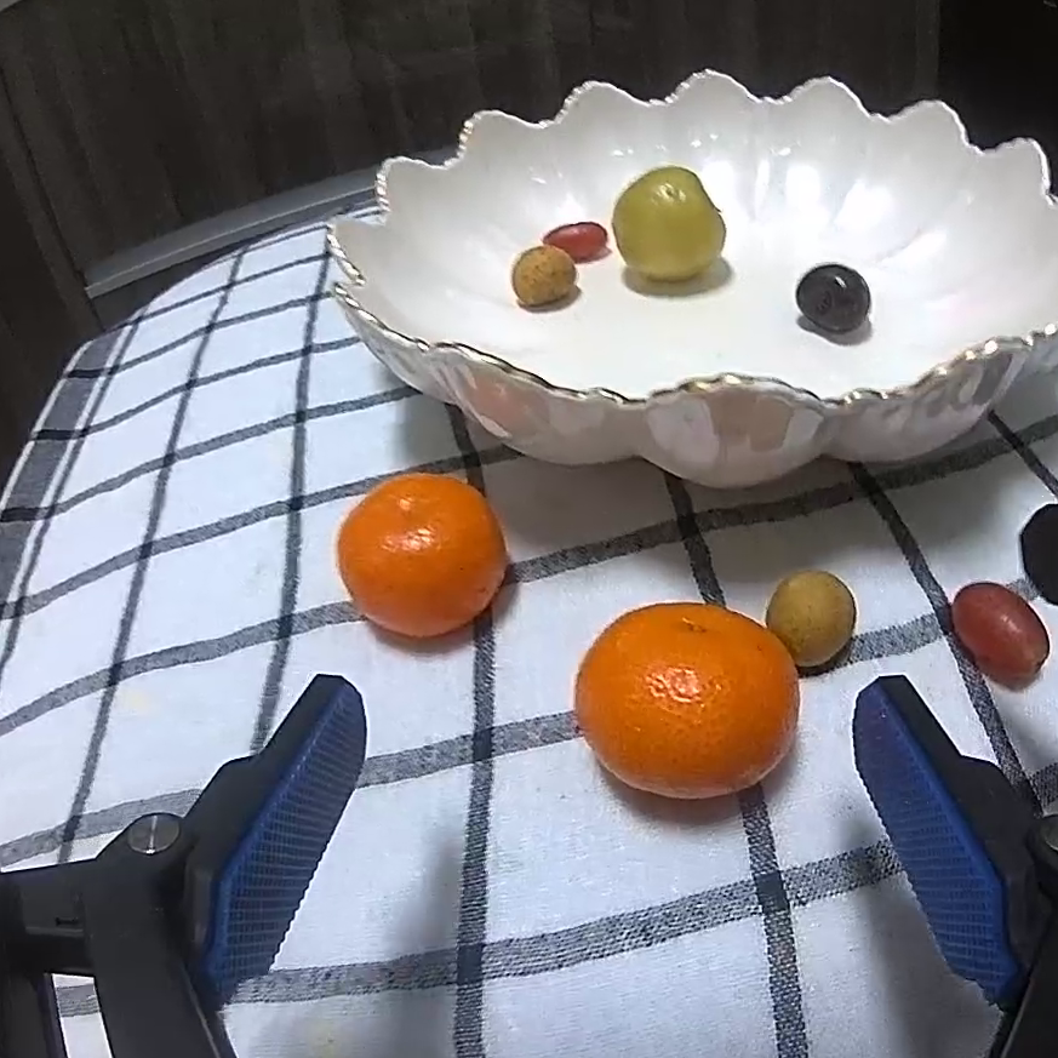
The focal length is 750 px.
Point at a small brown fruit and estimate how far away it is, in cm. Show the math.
Pixel: (815, 616)
Edges: (784, 578), (840, 650)
Span in the image = √((840 - 784)² + (650 - 578)²) = 91 px
Physical span ≈ 2.2 cm
Distance from the camera = focal length · physical span / span in the image = 750 · 2.2 / 91 = 18.1 cm
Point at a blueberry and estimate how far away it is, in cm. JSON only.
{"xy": [835, 298], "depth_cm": 25.6}
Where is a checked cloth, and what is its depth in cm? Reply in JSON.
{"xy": [545, 999], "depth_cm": 12.1}
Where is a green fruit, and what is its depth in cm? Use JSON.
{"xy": [667, 222], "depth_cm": 28.0}
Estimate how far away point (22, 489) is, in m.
0.255
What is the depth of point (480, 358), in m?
0.164
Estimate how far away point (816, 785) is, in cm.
15.1
